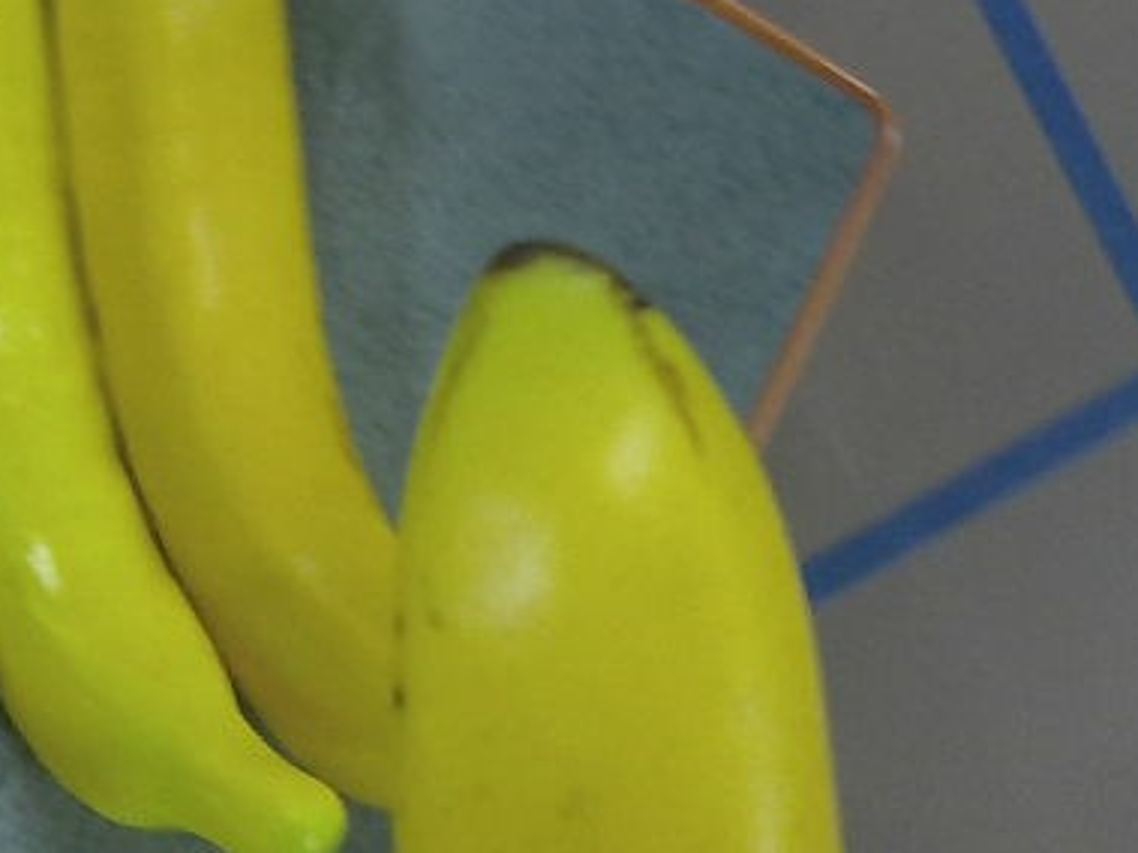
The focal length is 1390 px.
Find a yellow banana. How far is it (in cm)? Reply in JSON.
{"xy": [617, 827], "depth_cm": 11.5}
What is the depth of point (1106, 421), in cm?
28.2
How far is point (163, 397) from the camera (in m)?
0.22
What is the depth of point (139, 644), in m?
0.21
